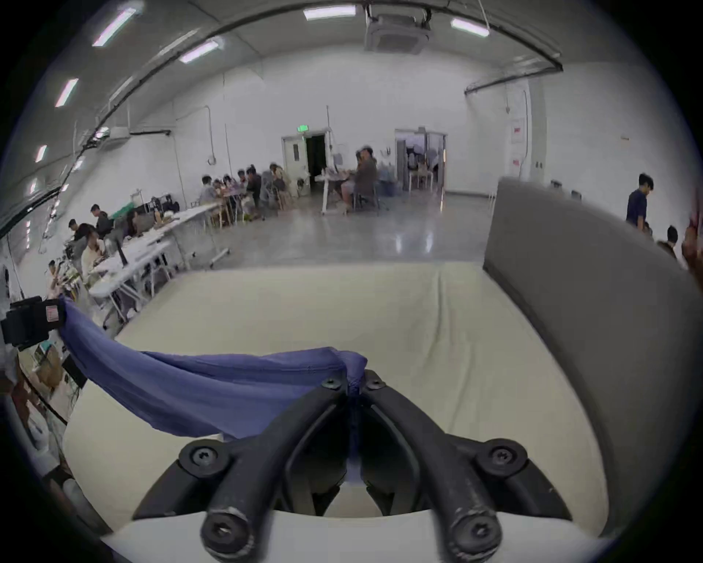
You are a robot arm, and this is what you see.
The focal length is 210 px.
Question: whats closer to the camera the surface at column 447, row 227 or the surface at column 432, row 121
Answer: the surface at column 447, row 227

Question: Am I right that the surface at column 395, row 255 is closer to the camera than the surface at column 391, row 113, or not?
Answer: yes

Question: What distance is there between the surface at column 185, row 300 and the surface at column 395, row 255?
Answer: about 2.06 m

Question: closer to camera: the surface at column 420, row 329 or the surface at column 333, row 200?
Answer: the surface at column 420, row 329

Question: Measure the surface at column 432, row 121 to the surface at column 391, row 113, straight line.
Answer: about 1.30 m

Question: Say the depth of the surface at column 185, row 300.
Answer: about 0.88 m

